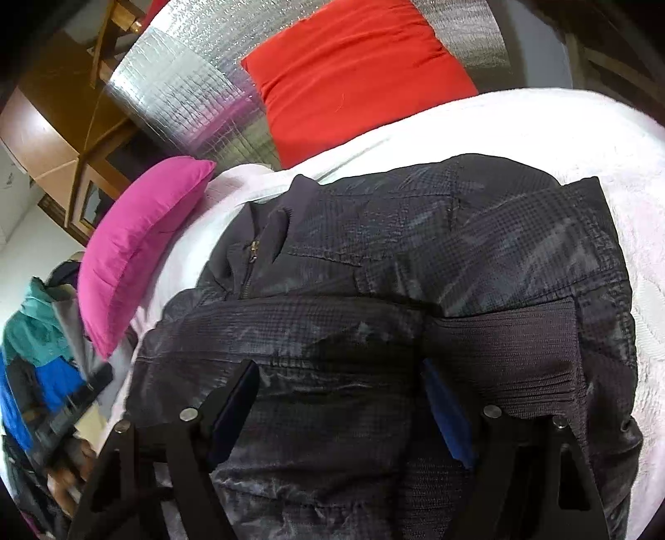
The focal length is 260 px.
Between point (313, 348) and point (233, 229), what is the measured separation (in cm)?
24.2

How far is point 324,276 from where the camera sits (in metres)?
0.17

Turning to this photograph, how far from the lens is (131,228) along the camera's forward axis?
0.895 ft

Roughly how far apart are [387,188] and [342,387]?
143mm

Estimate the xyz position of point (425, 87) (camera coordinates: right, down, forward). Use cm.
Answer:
(14.3, -33.3, 30.1)

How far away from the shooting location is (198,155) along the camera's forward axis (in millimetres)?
638

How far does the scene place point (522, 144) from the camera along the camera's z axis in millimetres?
155

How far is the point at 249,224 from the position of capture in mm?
296

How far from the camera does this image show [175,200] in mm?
282

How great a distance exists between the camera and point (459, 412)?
0.07 metres

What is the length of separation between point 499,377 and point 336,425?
0.245 feet

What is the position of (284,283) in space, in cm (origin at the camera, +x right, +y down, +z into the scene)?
(-4.0, -0.6, 18.9)

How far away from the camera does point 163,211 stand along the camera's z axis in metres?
0.28

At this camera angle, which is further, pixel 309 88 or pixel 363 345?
pixel 309 88

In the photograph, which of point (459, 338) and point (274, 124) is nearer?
point (459, 338)

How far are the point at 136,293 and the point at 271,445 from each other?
15.90 inches

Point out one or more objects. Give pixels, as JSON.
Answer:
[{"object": "silver quilted panel", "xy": [182, 87]}]

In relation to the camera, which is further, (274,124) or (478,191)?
(274,124)
